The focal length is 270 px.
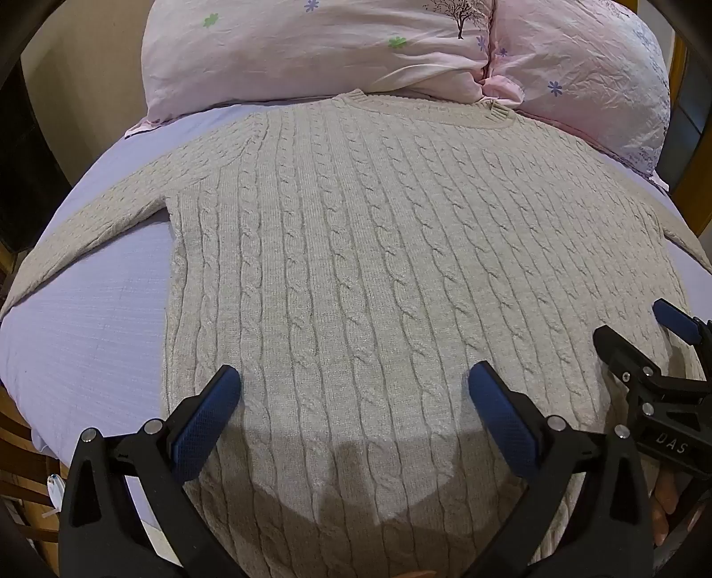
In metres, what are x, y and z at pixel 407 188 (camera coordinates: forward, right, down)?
(0.170, 0.036, -0.069)

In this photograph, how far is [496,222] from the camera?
6.14 inches

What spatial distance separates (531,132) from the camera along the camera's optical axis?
0.765 feet

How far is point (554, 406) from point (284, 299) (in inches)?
5.57

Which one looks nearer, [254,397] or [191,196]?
[254,397]

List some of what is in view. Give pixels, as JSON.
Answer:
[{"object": "lavender bed sheet", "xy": [89, 320]}, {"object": "beige cable-knit sweater", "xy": [378, 249]}]

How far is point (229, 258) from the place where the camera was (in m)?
0.140

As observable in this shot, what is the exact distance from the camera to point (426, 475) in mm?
90

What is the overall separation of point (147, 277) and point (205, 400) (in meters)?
0.111

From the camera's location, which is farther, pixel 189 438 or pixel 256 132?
pixel 256 132

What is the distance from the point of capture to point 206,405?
0.265ft

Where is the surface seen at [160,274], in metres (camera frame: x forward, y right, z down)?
(0.141, -0.120, -0.011)

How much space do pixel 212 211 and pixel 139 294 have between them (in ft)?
0.236

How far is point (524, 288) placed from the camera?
0.131m

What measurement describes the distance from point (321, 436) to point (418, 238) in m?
0.111

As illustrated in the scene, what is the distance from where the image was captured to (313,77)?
26.2 centimetres

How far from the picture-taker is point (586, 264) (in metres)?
0.139

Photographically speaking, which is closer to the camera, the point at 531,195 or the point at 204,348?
the point at 204,348
